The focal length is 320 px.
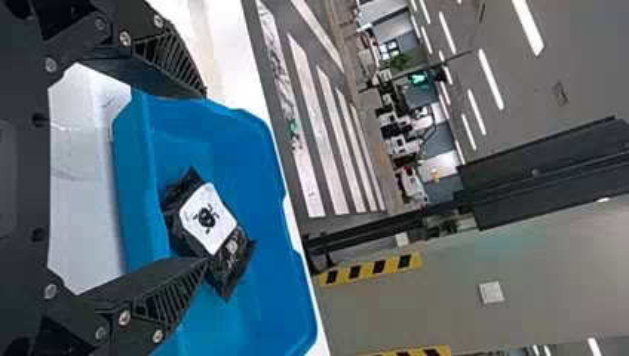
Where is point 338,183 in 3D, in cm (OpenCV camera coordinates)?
(23.1, 7.9, 382.6)

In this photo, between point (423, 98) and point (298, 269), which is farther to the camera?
point (423, 98)

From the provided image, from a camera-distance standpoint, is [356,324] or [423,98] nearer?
[356,324]

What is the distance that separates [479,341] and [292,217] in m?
2.074

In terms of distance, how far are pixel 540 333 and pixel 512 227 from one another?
0.656m

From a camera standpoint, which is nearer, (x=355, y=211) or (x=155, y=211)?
(x=155, y=211)

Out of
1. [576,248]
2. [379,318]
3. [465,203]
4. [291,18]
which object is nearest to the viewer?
[465,203]

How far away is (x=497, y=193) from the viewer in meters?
1.471

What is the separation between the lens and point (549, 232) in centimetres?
201.3

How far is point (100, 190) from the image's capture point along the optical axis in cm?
29.5

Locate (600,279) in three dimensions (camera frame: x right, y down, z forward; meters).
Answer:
(1.670, 0.615, 1.903)

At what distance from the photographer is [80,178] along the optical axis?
28.1 cm

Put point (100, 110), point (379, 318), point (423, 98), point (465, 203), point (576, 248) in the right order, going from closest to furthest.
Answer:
point (100, 110), point (465, 203), point (576, 248), point (379, 318), point (423, 98)

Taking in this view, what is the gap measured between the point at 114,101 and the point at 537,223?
2455 mm

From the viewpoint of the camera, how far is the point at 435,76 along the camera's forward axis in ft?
23.287

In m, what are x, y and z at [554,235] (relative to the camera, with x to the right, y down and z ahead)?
(1.472, 0.368, 2.003)

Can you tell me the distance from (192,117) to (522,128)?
611.5cm

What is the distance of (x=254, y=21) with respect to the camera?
9.467ft

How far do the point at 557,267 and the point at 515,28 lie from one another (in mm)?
3764

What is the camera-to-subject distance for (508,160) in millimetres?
1545

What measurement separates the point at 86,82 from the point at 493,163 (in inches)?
65.31

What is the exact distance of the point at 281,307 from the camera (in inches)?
17.34

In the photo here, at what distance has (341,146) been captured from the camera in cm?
456.4
